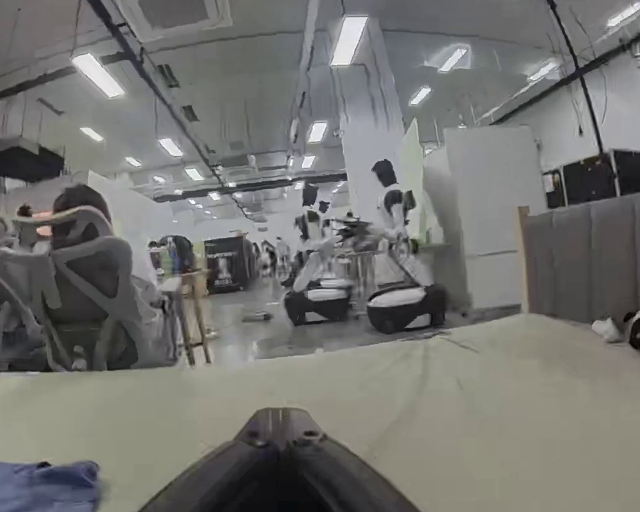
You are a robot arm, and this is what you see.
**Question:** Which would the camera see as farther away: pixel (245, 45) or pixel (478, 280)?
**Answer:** pixel (245, 45)

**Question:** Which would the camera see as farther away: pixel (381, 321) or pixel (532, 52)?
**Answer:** pixel (532, 52)

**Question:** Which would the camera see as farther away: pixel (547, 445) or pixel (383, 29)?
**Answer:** pixel (383, 29)

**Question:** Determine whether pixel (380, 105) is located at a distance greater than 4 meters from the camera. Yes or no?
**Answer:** yes

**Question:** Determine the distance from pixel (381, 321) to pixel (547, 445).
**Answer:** approximately 2.73 meters

